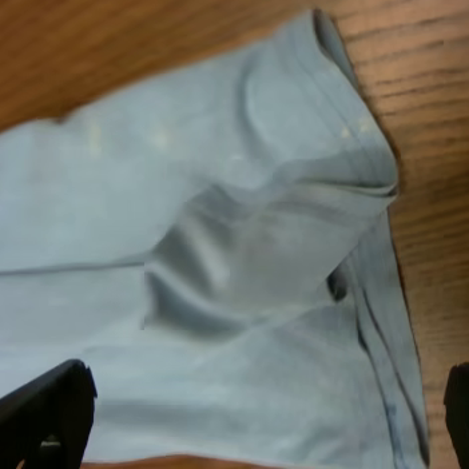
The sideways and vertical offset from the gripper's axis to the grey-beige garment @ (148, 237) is 6.0 cm left and 2.3 cm down.
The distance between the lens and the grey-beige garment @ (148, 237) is 21.6 cm.
